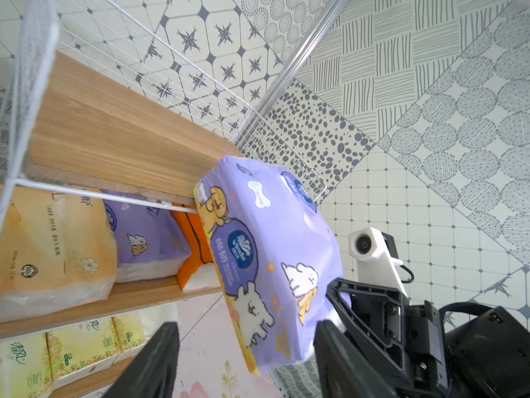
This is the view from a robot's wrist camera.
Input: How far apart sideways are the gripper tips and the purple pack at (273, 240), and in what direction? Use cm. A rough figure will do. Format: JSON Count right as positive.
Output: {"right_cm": 2}
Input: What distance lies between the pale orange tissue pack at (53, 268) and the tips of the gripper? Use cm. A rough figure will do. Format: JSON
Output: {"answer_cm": 21}
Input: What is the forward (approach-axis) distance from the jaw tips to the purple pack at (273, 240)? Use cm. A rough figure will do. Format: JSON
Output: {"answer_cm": 7}
